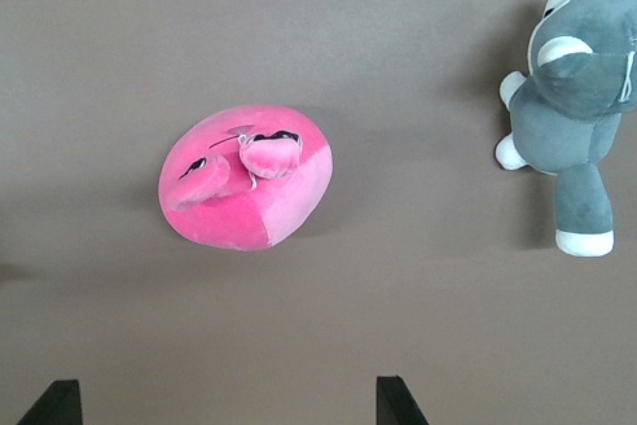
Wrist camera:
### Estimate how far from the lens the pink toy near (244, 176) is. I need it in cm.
44.6 centimetres

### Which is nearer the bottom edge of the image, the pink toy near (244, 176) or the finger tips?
the finger tips

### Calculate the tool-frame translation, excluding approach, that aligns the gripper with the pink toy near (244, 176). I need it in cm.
left: 0.3 centimetres, up: 5.1 centimetres

